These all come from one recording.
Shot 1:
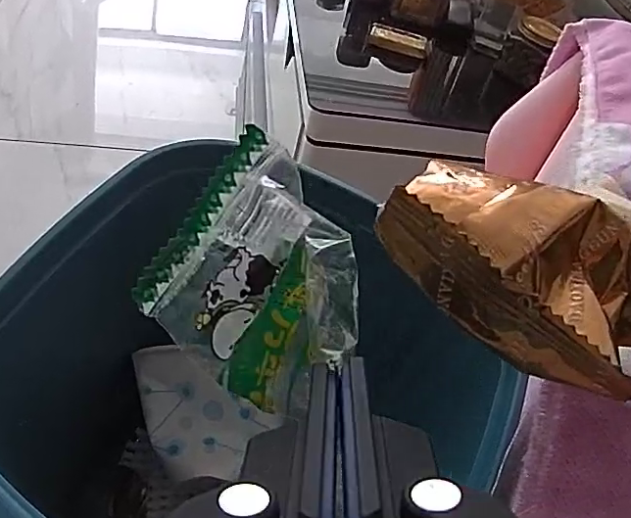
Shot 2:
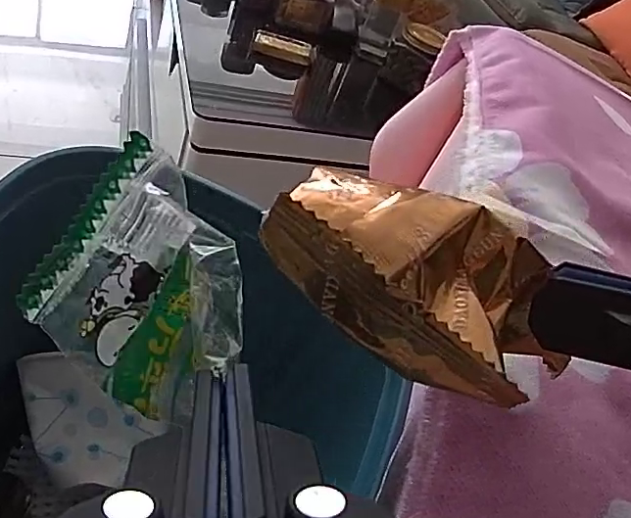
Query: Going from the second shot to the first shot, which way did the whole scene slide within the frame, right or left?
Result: Right
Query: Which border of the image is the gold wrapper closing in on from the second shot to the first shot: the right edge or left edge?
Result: Right edge
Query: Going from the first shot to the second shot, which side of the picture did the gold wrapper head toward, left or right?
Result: Left
